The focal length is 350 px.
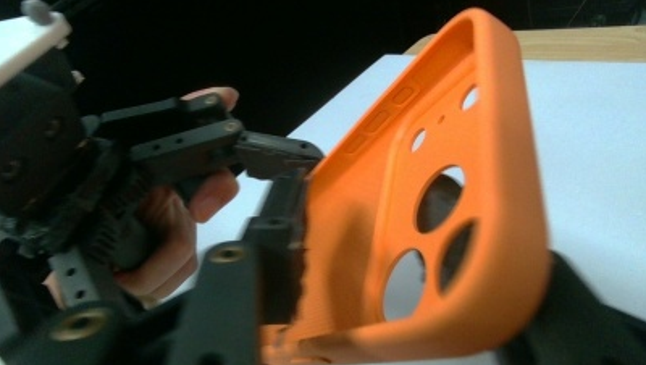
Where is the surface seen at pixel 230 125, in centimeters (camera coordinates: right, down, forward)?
(-4.2, -2.6, 16.0)

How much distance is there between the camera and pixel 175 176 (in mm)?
163

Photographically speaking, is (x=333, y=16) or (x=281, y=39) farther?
(x=333, y=16)

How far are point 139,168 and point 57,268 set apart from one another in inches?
1.93

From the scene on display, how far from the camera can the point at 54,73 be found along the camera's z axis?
0.12 meters

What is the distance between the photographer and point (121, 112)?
6.32 inches

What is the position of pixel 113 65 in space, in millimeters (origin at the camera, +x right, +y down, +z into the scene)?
(-478, -268, 797)

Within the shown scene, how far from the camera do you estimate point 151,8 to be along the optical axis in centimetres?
81.3

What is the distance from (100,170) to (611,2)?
5.605 feet

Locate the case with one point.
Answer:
(435,228)

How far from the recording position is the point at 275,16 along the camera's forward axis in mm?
1015

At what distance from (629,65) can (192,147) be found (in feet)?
1.26

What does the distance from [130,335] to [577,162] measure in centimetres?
31.5

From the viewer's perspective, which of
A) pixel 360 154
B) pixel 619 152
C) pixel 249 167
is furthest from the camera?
pixel 619 152

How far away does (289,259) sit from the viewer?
0.08 m

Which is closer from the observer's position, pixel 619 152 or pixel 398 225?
pixel 398 225

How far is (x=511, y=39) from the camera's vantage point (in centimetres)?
8.4

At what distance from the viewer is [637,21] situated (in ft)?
4.23
